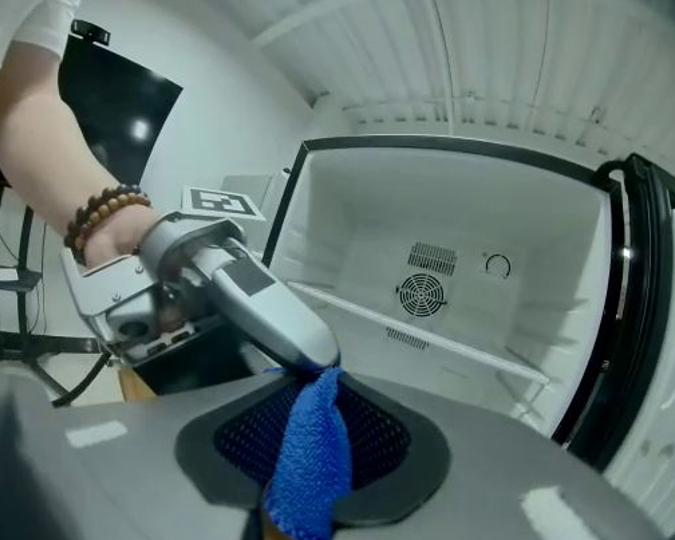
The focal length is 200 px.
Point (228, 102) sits 118.4 cm from the camera.
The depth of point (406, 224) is 40.6 cm.
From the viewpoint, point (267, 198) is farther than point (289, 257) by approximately 83.5 cm.
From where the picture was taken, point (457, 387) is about 32.2 cm away.
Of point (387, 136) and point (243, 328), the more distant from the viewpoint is point (387, 136).
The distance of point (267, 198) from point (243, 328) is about 119.1 cm.
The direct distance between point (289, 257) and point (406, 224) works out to 25.2 cm.
